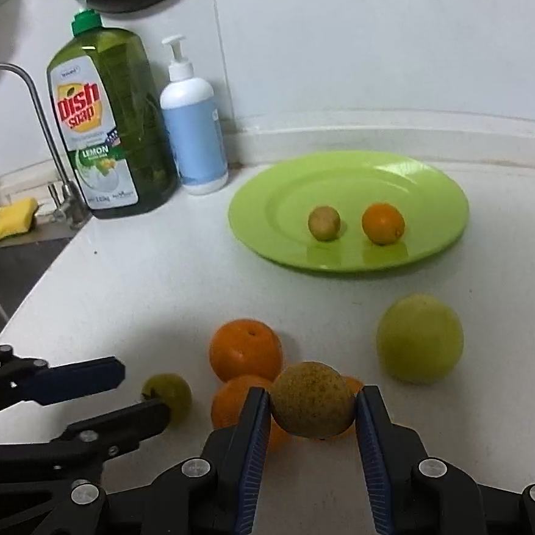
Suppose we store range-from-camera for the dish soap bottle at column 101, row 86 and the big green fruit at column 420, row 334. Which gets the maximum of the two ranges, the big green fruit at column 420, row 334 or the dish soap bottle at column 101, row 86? The dish soap bottle
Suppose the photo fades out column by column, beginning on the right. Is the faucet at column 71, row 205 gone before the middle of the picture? No
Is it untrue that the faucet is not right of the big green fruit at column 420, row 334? No
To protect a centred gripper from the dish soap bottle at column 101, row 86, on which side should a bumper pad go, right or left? Left
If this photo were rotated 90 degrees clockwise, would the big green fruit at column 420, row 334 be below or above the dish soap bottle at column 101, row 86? Below
